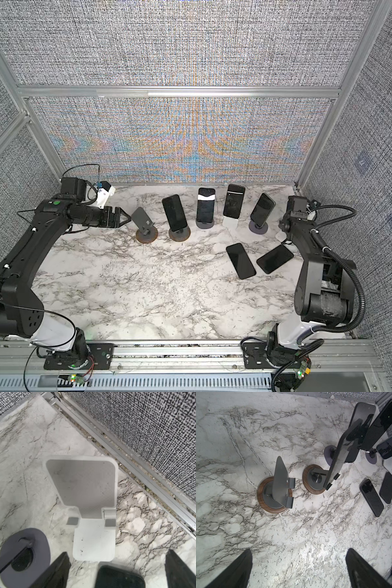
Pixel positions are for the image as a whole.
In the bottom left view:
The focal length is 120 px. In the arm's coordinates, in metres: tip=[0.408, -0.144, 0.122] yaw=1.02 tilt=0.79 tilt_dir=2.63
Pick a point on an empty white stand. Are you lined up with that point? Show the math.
Empty white stand: pixel (88, 490)
Spot straight below the gripper: (113, 546)
Offset right in the image ~ -0.023 m
Offset up in the image ~ 0.057 m
Image right, in the arm's axes = (cos(yaw), sin(yaw)) = (cos(1.02), sin(1.02)) = (0.523, 0.852)
Image up, in the arm's axes = (-sin(yaw), cos(yaw)) = (-0.852, 0.523)
Move = offset right * image right + offset up * image up = -0.023 * (0.523, 0.852) + 0.057 * (-0.852, 0.523) = (-0.061, 0.010) m
Goal = tip + move = (0.408, -0.144) + (-0.061, 0.010) = (0.347, -0.134) m
Distance to move = sqrt((-0.061)**2 + 0.010**2) = 0.062 m
Lined up (within 0.02 m)? 0.062 >= 0.02, so no
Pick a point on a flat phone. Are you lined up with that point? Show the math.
Flat phone: pixel (118, 585)
Spot straight below the gripper: (113, 546)
Offset right in the image ~ 0.007 m
Offset up in the image ~ -0.051 m
Image right, in the arm's axes = (cos(yaw), sin(yaw)) = (cos(1.02), sin(1.02)) = (0.523, 0.852)
Image up, in the arm's axes = (-sin(yaw), cos(yaw)) = (-0.852, 0.523)
Move = offset right * image right + offset up * image up = 0.007 * (0.523, 0.852) + (-0.051) * (-0.852, 0.523) = (0.047, -0.021) m
Goal = tip + move = (0.408, -0.144) + (0.047, -0.021) = (0.455, -0.165) m
Distance to move = sqrt(0.047**2 + (-0.021)**2) = 0.051 m
Lined up (within 0.02 m)? 0.051 >= 0.02, so no
